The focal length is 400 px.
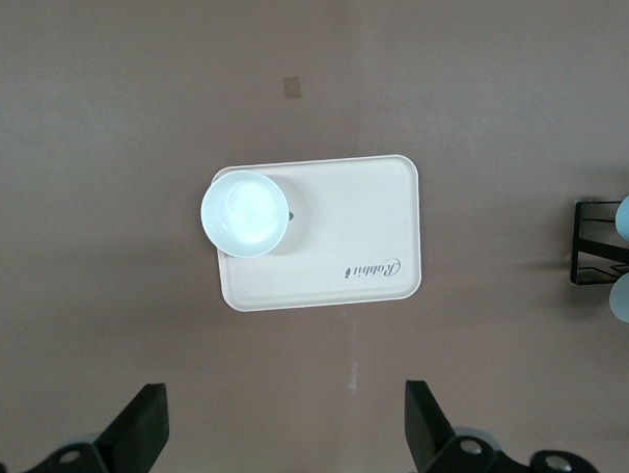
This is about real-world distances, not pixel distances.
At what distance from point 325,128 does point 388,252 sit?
208 mm

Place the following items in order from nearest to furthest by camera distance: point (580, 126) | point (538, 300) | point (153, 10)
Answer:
point (153, 10)
point (580, 126)
point (538, 300)

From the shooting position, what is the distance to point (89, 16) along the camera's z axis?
1.813 feet

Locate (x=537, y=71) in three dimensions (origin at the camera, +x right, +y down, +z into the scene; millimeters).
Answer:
(325, -241, 584)

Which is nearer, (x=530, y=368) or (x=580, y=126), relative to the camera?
(x=580, y=126)

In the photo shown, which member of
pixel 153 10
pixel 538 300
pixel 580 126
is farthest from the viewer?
pixel 538 300

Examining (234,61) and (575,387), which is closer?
(234,61)

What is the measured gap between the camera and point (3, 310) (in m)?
0.614

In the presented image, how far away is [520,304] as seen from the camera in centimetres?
64.0

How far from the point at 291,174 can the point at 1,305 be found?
0.490m

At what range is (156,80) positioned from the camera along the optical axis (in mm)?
569

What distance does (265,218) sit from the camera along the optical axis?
0.585 m

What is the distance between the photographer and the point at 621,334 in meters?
0.653

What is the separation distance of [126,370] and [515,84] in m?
0.739

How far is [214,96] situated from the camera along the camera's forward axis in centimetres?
57.5

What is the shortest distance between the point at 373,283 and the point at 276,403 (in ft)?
0.831

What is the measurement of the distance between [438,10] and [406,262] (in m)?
0.365

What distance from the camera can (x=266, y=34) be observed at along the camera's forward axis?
22.20 inches

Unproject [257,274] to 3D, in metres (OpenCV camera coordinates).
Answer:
(-0.087, 0.059, 0.618)

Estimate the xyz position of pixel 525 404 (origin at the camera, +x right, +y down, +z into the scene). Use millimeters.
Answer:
(353, 281, 667)

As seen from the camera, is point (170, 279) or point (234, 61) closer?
point (234, 61)

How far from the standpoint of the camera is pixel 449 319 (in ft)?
2.099

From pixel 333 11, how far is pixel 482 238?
398 mm
